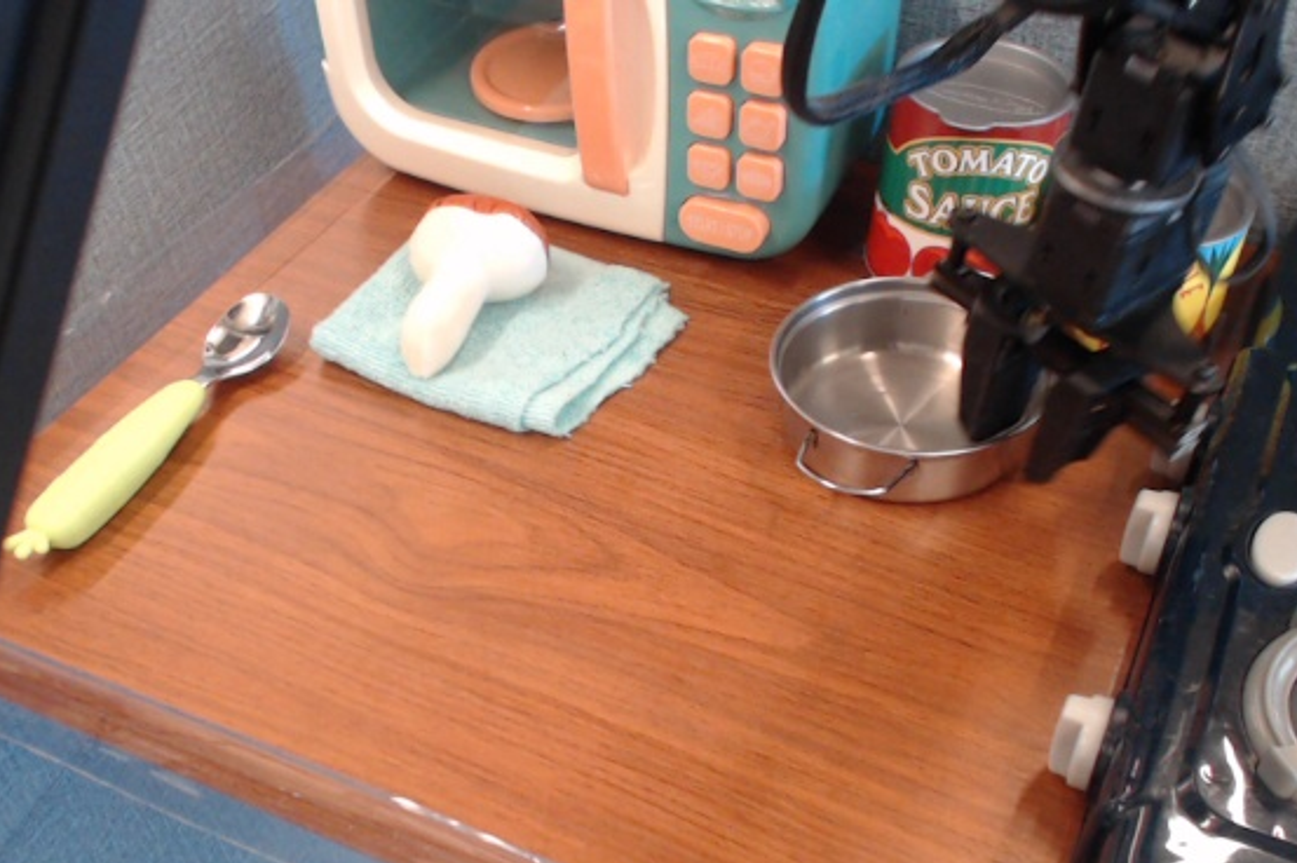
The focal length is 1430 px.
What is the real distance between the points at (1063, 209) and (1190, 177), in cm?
3.4
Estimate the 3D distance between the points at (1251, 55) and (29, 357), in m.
0.321
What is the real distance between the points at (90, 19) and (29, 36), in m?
0.006
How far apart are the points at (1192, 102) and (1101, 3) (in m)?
0.091
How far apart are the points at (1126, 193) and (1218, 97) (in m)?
0.037
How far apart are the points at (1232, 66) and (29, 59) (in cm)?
31.2
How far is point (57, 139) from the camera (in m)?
0.133
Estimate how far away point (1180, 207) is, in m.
0.393
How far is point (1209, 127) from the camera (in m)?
0.370
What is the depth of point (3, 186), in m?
0.131
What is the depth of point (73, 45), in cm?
13.0
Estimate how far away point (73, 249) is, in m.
0.140
